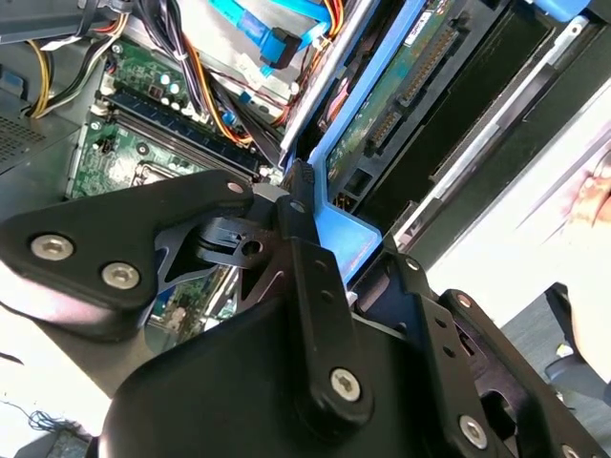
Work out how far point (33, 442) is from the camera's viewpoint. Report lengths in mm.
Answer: Estimated at 1863 millimeters.
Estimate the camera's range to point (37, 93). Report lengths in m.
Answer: Around 0.328 meters.
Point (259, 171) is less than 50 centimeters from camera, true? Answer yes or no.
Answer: yes
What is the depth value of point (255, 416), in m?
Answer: It's roughly 0.060 meters from the lens.
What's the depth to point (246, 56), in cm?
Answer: The camera is 26.7 centimeters from point (246, 56).
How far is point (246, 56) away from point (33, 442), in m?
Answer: Roughly 2.383 meters.
